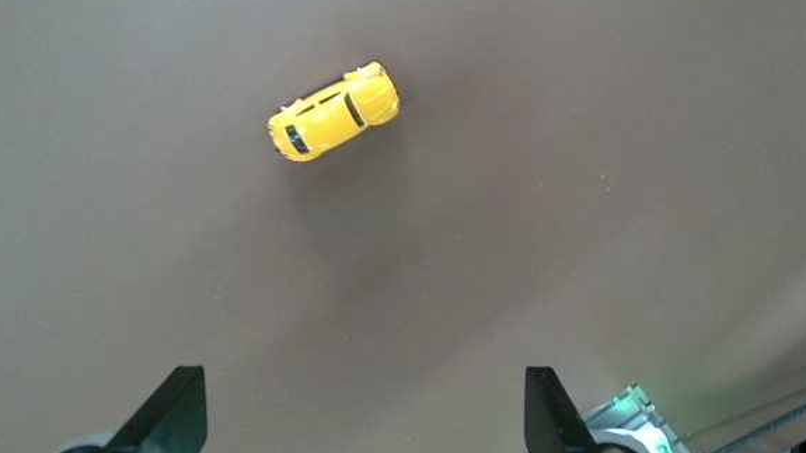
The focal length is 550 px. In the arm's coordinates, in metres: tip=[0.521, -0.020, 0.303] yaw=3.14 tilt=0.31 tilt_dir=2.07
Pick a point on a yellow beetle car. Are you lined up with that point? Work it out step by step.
Yellow beetle car: at (358, 101)
Where the gripper would land: (332, 128)
Gap right in the image ~ 0.021 m
Gap up in the image ~ 0.018 m
Image right, in the arm's axes = (cos(yaw), sin(yaw)) = (cos(3.14), sin(3.14)) = (-1.000, 0.002)
Image up, in the arm's axes = (-sin(yaw), cos(yaw)) = (-0.002, -1.000)
Move = gap right * image right + gap up * image up = 0.021 * (-1.000, 0.002) + 0.018 * (-0.002, -1.000) = (-0.021, -0.018) m
New position = tip + move = (0.521, -0.020) + (-0.021, -0.018) = (0.500, -0.038) m
Length of the move = sqrt((-0.021)**2 + (-0.018)**2) = 0.028 m
Lined up (within 0.02 m)? 0.028 >= 0.02, so no
